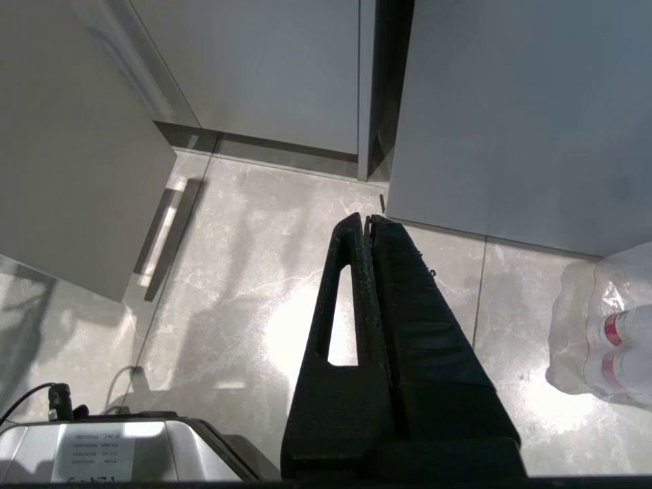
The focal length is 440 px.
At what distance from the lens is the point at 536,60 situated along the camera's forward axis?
41.1cm

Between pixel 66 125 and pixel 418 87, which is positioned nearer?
pixel 418 87

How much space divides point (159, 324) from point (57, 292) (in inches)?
8.43

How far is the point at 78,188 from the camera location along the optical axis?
0.590 meters

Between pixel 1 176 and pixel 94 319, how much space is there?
1.302 feet

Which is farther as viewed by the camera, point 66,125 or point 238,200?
point 238,200

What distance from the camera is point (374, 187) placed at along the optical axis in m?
0.847

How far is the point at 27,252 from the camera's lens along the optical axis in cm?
53.3

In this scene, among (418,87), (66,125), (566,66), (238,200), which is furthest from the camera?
(238,200)

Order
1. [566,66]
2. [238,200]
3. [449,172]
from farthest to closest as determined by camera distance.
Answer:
1. [238,200]
2. [449,172]
3. [566,66]

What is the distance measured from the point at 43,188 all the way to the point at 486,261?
687 mm

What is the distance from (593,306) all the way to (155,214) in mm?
815

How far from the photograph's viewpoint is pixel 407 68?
18.29 inches

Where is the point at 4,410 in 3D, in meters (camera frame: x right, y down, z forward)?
(-0.562, 0.290, 0.764)

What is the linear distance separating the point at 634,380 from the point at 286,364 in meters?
0.523

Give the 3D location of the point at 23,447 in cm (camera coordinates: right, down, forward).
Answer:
(-37.7, 25.4, 54.4)

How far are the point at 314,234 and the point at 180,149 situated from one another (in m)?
0.332

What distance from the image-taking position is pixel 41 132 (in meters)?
0.513

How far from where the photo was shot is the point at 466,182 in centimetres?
63.2

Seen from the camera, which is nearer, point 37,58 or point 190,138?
point 37,58

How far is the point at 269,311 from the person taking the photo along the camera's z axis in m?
0.786

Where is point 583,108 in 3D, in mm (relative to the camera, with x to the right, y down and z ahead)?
(269, -142, 449)

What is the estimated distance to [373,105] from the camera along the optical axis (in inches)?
25.72
